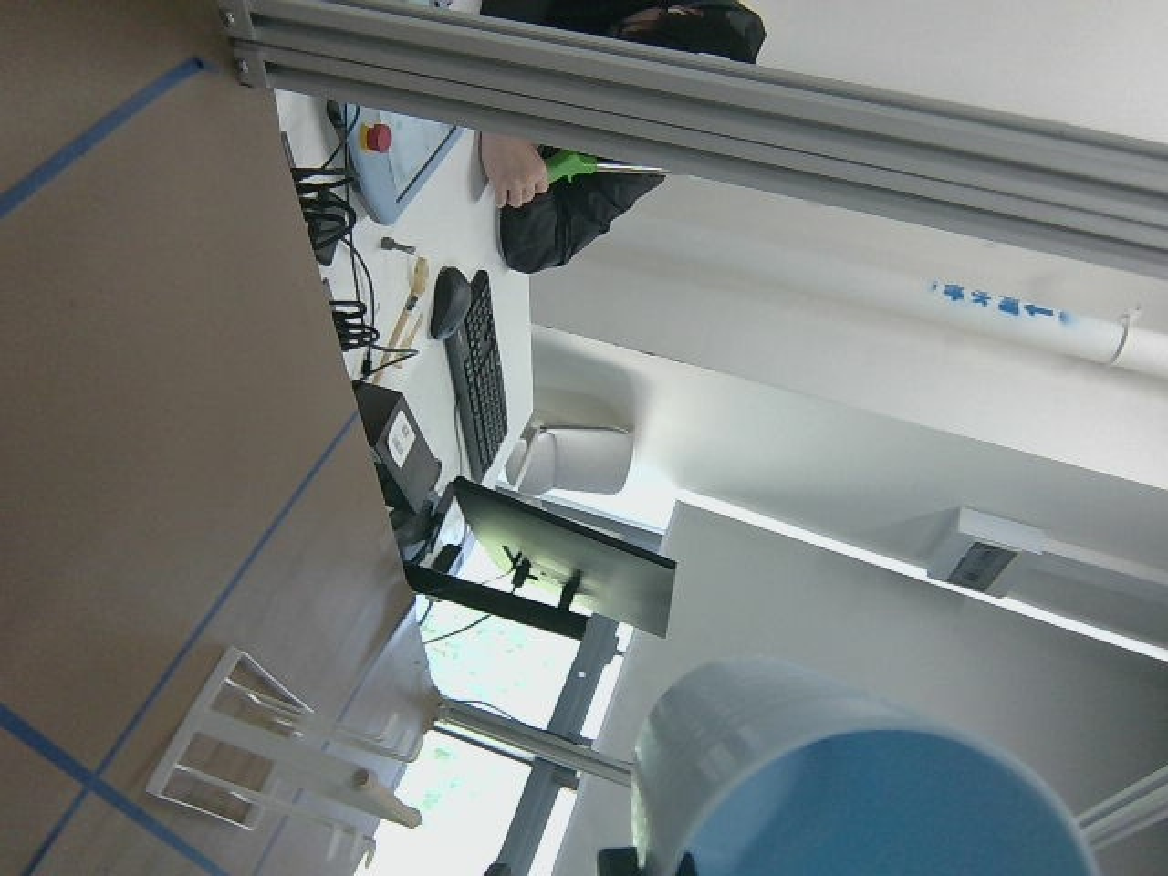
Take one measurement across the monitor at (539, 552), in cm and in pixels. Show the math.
True span ≈ 31.4 cm
Edge pixels: (468, 525), (670, 603)
Apparent span = √((670 - 468)² + (603 - 525)²) = 217 px
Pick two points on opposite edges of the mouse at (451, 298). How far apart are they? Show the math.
True span ≈ 10.9 cm
Edge pixels: (446, 338), (456, 269)
Apparent span = √((456 - 446)² + (338 - 269)²) = 70 px
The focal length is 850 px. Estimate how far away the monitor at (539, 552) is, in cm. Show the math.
Depth = focal length · true span / apparent span = 850 · 31.4 / 217 = 123.0 cm
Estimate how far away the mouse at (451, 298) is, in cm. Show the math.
Depth = focal length · true span / apparent span = 850 · 10.9 / 70 = 132.4 cm
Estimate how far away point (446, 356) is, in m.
1.363
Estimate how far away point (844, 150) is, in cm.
45.9
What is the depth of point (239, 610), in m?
0.787
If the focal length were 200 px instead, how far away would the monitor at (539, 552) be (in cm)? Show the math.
Depth = focal length · true span / apparent span = 200 · 31.4 / 217 = 28.9 cm
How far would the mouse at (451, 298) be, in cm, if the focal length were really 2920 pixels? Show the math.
Depth = focal length · true span / apparent span = 2920 · 10.9 / 70 = 454.7 cm
